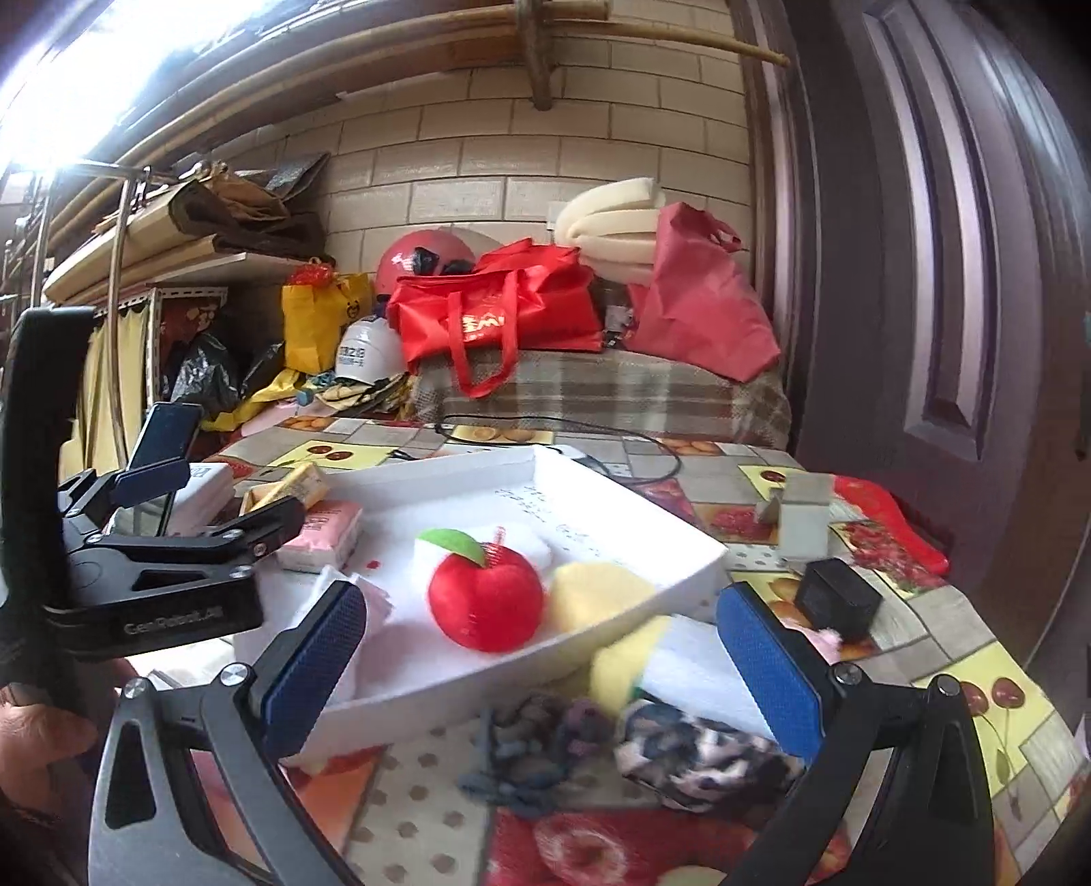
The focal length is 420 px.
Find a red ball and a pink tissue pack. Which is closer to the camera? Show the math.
Red ball: at (490, 607), depth ≈ 20.5 cm
Pink tissue pack: at (327, 536), depth ≈ 27.0 cm
Depths: 20.5 < 27.0
Closer to the camera: red ball
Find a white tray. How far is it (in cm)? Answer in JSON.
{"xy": [588, 518], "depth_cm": 38.0}
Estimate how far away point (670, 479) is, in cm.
50.8
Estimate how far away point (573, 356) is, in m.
0.749
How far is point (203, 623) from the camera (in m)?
0.088
